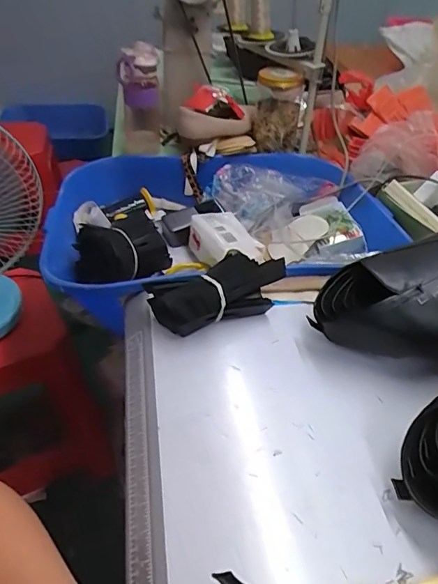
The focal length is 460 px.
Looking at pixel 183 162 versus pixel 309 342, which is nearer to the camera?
pixel 309 342

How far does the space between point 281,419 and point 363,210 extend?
0.60 m

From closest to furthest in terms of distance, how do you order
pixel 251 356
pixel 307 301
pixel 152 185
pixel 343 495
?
pixel 343 495, pixel 251 356, pixel 307 301, pixel 152 185

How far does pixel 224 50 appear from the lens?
5.164 feet

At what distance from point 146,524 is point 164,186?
0.79 meters

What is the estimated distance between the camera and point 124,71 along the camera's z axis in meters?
0.91

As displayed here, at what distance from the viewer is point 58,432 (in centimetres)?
119.9

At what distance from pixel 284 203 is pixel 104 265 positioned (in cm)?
44.9

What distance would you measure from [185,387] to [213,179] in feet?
2.04

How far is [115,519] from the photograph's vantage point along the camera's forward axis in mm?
1160

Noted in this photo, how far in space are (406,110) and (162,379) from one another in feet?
3.22

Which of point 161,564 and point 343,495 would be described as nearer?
point 161,564

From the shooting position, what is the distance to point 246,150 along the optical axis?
3.536 feet

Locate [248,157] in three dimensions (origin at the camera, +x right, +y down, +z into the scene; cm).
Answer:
(7.0, -31.7, 108.7)

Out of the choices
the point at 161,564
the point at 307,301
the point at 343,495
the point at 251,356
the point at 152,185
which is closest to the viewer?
the point at 161,564

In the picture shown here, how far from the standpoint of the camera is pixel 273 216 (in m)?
1.03

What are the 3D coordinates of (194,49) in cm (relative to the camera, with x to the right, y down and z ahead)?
(-5.4, -55.0, 104.3)

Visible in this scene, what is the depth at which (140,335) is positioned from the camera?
1.995 feet

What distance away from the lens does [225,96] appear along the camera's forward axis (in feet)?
3.59

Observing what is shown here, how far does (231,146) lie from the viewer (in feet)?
3.49

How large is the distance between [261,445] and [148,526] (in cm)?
13.6

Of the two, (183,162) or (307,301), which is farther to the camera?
(183,162)

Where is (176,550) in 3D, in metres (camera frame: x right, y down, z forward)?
(-0.037, 0.224, 0.399)
